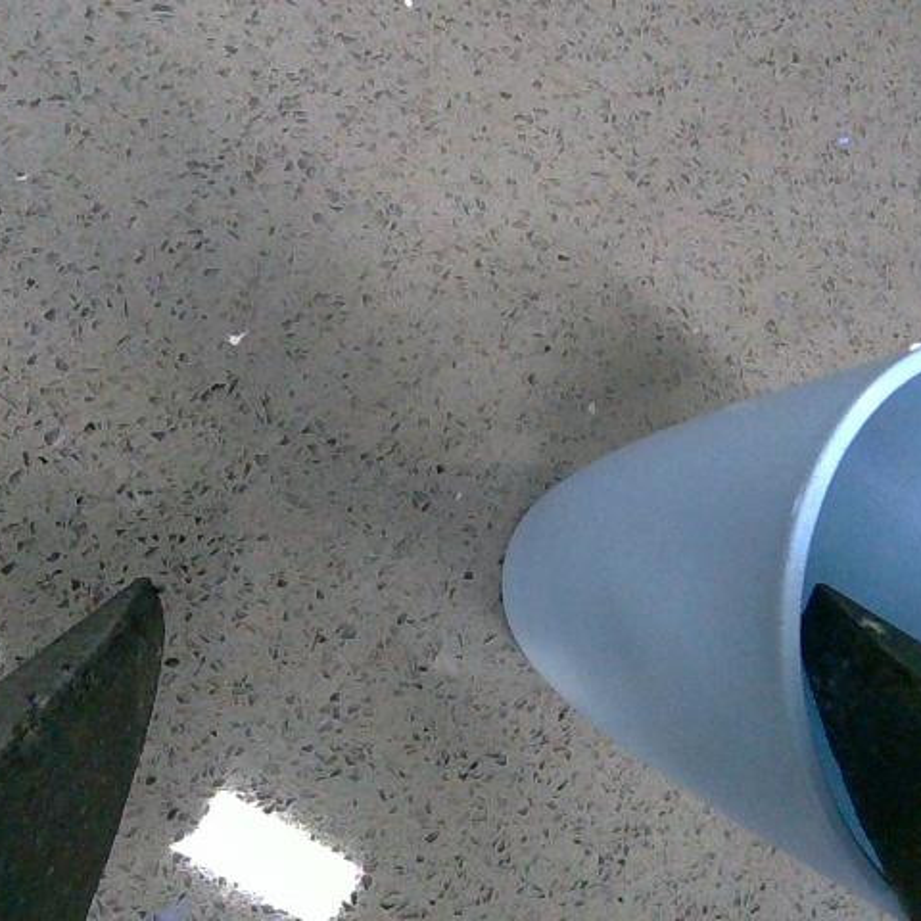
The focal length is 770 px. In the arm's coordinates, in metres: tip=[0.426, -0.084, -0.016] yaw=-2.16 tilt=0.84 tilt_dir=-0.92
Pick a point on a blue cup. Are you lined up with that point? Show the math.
Blue cup: pixel (687, 605)
Going straight down, the gripper lands at: (322, 649)
Error right in the picture ≈ 0.026 m
Error up in the picture ≈ 0.004 m
Picture right, in the arm's axes = (cos(yaw), sin(yaw)) = (cos(-2.16), sin(-2.16)) = (-0.556, -0.831)
Picture up, in the arm's axes = (-sin(yaw), cos(yaw)) = (0.831, -0.556)
Move = error right × picture right + error up × picture up = 0.026 × (-0.556, -0.831) + 0.004 × (0.831, -0.556) = (-0.011, -0.024) m
New position = tip + move = (0.426, -0.084) + (-0.011, -0.024) = (0.415, -0.108) m
Distance to move = √((-0.011)² + (-0.024)²) = 0.026 m
Lined up (within 0.02 m)? 0.026 ≥ 0.02, so no
